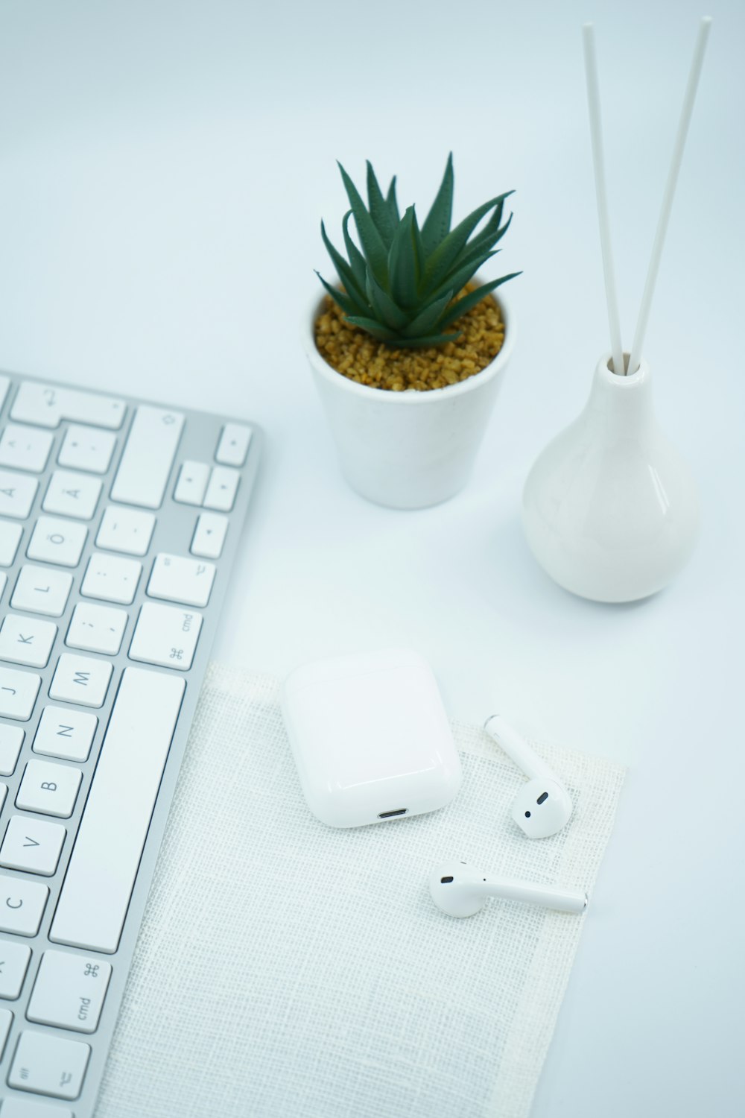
the white airpods case @ (371, 738) width estimate:
48 mm
the succulent plant @ (412, 263) ↔ the reed diffuser stick @ (668, 190) distance:
84 mm
the wireless earbud @ (483, 885) long side:
44 mm
distance from camera to the white ceramic vase @ (612, 498):
498 mm
the white airpods case @ (371, 738) distance from viewpoint:
488 mm
